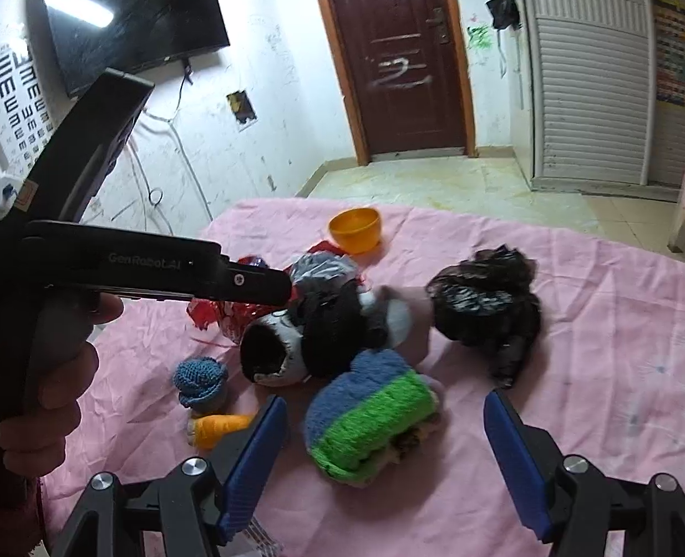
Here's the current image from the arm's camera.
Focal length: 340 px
Distance, the surface at <229, 484> to the surface at <354, 314>? Tell me briefly. About 0.09m apart.
the surface at <475, 133> further from lens than the surface at <156, 193> Yes.
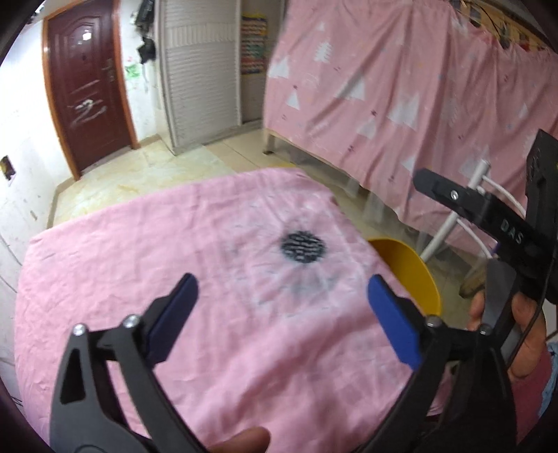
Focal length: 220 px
Distance, the surface at <266, 171> to the surface at <367, 140>? Tell me briefly. About 1.03m apart.
the surface at <447, 309> further from lens than the surface at <266, 171> Yes.
